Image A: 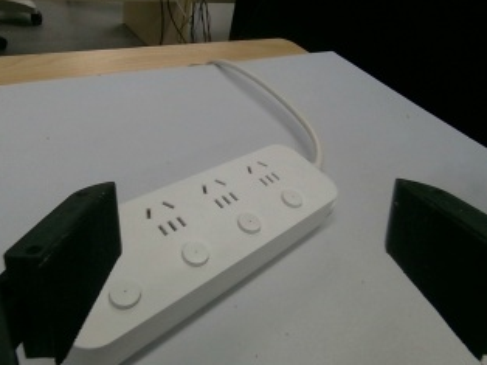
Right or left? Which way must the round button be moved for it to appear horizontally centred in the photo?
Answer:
right
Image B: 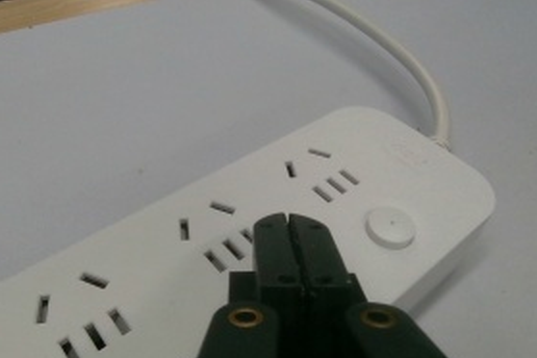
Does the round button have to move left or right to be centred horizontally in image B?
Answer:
left
